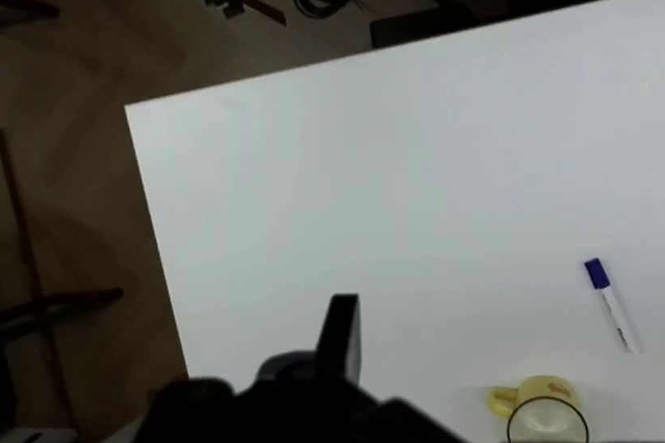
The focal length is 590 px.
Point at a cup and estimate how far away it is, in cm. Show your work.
Location: (550, 389)
Edges: (489, 408), (580, 410)
Size in the image = sqrt((580 - 489)**2 + (410 - 408)**2) = 91 px
Physical size ~ 11.2 cm
Distance = focal length * physical size / size in the image = 590 * 11.2 / 91 = 72.6 cm
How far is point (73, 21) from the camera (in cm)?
176.1
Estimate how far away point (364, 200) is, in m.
0.797
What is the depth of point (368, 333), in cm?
83.1
